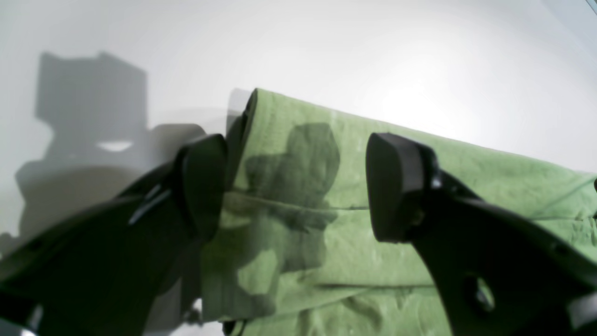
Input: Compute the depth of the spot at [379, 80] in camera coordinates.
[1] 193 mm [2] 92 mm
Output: [1]
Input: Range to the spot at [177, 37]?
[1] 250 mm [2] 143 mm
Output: [2]
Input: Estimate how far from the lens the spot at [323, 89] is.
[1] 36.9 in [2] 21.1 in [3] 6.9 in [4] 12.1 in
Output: [3]
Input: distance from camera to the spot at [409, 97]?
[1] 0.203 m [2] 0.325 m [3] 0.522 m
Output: [1]
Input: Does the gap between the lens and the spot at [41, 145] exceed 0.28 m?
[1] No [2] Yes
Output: [1]
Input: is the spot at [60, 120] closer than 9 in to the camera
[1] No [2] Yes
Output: [2]
